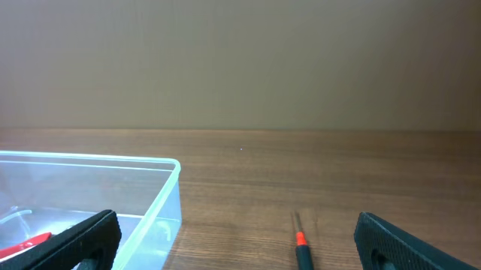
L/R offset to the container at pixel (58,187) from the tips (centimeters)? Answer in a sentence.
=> Compared with the fingertips, the container at pixel (58,187) sits off to the side by 27.0 centimeters left.
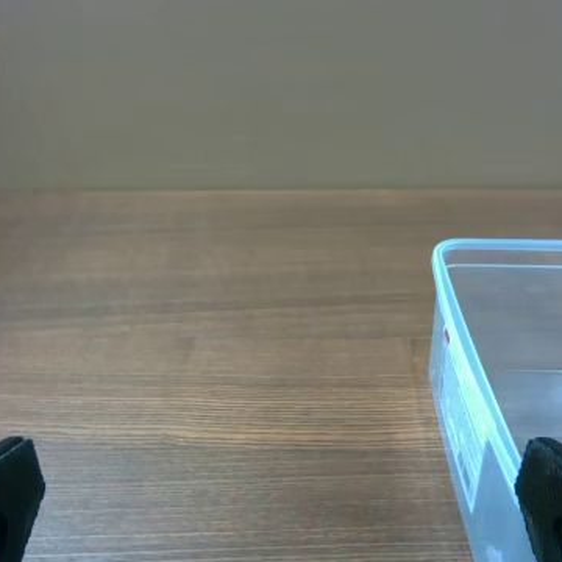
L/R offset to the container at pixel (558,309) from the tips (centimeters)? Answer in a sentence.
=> Compared with the fingertips, the container at pixel (558,309) sits off to the side by 17.4 centimeters right.
